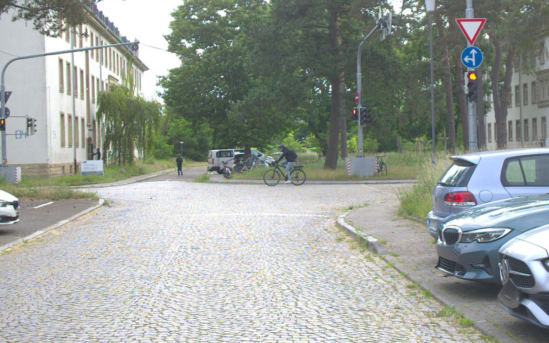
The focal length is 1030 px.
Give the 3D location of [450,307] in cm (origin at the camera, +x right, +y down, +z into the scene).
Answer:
(178, 135, 1040)

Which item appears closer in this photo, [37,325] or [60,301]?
[37,325]

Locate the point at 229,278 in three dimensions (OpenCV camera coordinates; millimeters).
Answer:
(-546, 1276, 12392)

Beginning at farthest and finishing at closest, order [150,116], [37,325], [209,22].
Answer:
[150,116]
[209,22]
[37,325]

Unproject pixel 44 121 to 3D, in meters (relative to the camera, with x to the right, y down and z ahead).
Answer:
(-13.51, -2.92, 60.62)

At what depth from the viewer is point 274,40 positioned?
185 feet

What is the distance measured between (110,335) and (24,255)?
8.57 m

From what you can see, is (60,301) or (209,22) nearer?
(60,301)

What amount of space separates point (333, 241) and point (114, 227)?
579 centimetres

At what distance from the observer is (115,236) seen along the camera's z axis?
19127mm

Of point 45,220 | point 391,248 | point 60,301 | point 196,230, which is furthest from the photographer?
point 45,220

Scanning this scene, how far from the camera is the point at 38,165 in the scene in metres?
60.7

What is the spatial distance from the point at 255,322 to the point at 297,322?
0.38 metres

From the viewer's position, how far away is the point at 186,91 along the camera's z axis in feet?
227

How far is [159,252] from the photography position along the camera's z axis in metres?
15.8

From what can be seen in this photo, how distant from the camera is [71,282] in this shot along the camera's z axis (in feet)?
40.3

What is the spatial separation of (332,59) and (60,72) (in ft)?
57.9

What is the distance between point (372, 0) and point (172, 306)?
135 feet

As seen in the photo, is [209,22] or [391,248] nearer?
[391,248]

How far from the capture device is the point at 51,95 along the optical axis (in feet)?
199

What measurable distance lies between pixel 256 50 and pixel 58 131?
14.4 m

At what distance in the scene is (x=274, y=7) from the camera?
5744 cm

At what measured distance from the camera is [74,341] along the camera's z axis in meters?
8.37
